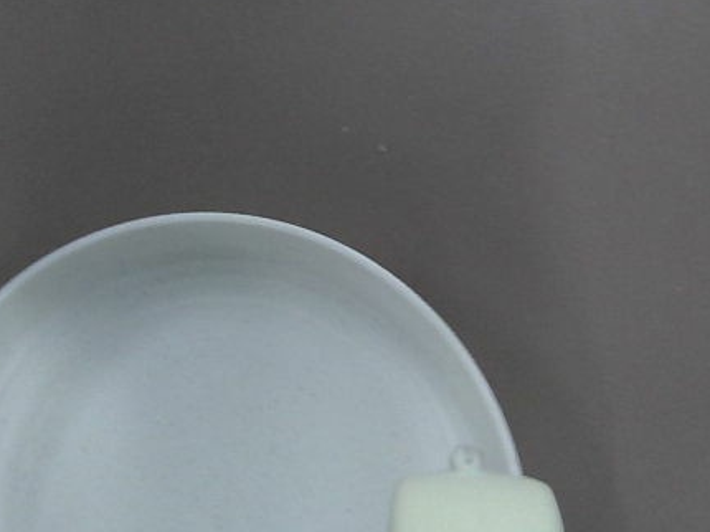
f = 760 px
estimated depth of the spot at pixel (x=50, y=268)	25.1 centimetres
the spot at pixel (x=273, y=169) z distance from camera	26.8 centimetres
the spot at pixel (x=93, y=106) depth (from camera)	27.8 centimetres
the spot at pixel (x=709, y=215) camera depth	24.8 centimetres
sensor-to-spot at pixel (x=256, y=270) distance	25.5 centimetres
lens-to-spot at pixel (x=76, y=415) distance	26.9 centimetres
the spot at pixel (x=547, y=189) z-depth	25.5 centimetres
